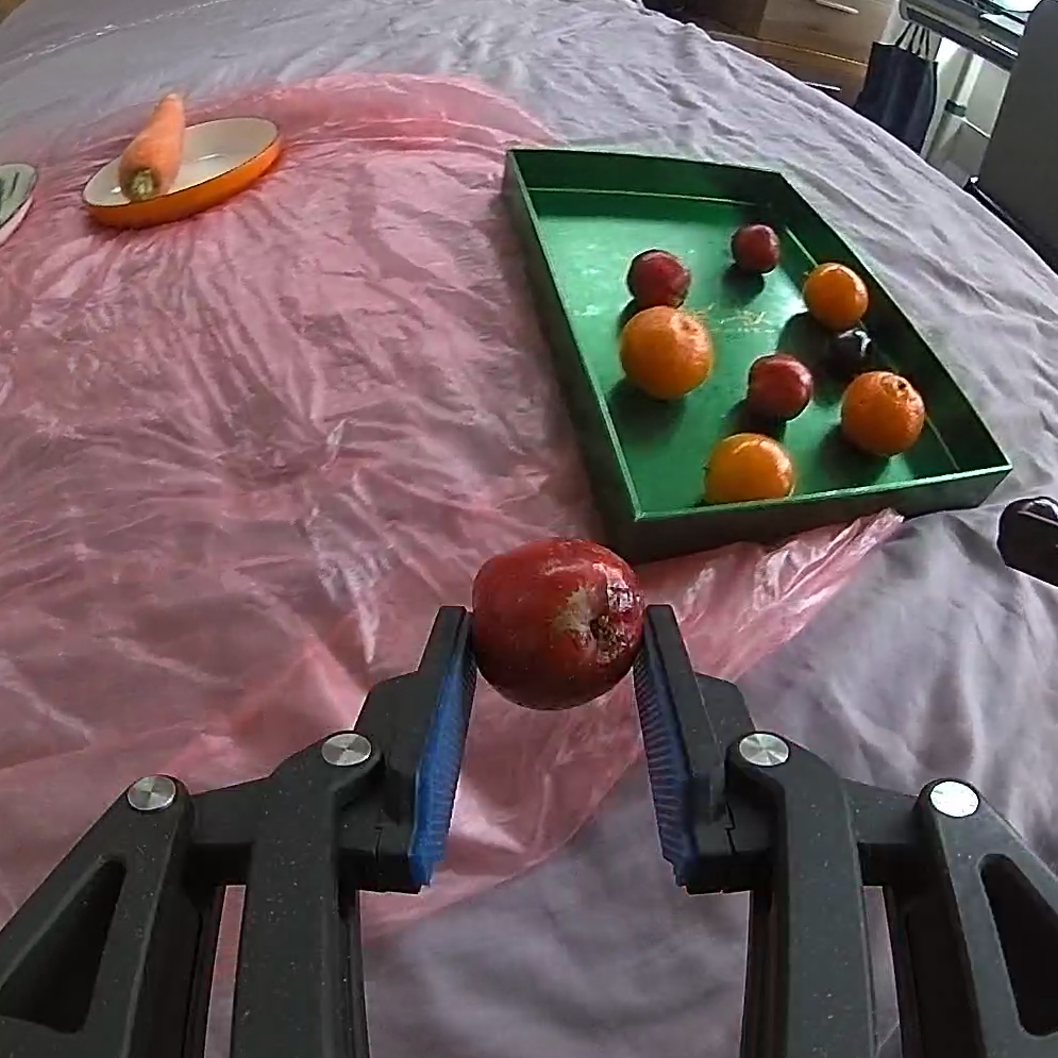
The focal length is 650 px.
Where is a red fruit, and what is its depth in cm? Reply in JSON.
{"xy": [559, 639], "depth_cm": 10.2}
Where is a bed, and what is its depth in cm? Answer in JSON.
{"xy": [355, 6], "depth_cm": 80.5}
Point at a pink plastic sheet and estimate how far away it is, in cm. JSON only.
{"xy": [121, 421], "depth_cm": 26.4}
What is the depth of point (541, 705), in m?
0.107
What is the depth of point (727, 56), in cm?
78.0
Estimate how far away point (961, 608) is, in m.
0.239
